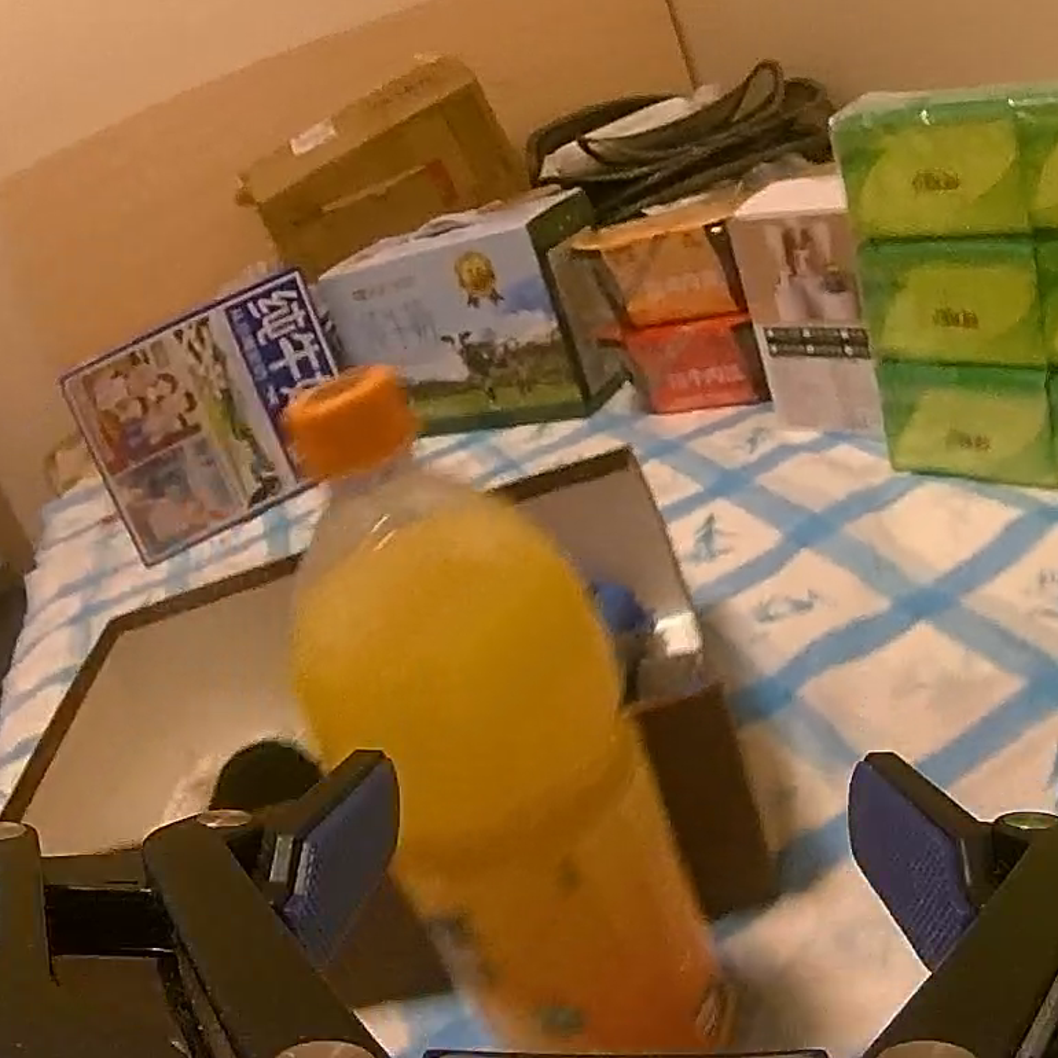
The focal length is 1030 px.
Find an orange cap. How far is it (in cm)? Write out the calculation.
Location: (355, 421)
Edges: (291, 445), (408, 401)
Size in pixels = sqrt((408 - 291)^2 + (445 - 401)^2) = 125 px
Actual size: about 3.1 cm
Depth = focal length * actual size / size in pixels = 1030 * 3.1 / 125 = 25.5 cm
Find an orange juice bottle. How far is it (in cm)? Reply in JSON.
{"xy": [447, 638], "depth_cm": 24.9}
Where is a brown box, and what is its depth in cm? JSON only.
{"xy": [423, 147], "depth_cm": 155.7}
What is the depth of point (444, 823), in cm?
26.4
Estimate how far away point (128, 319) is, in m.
1.62
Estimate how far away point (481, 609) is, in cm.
25.2
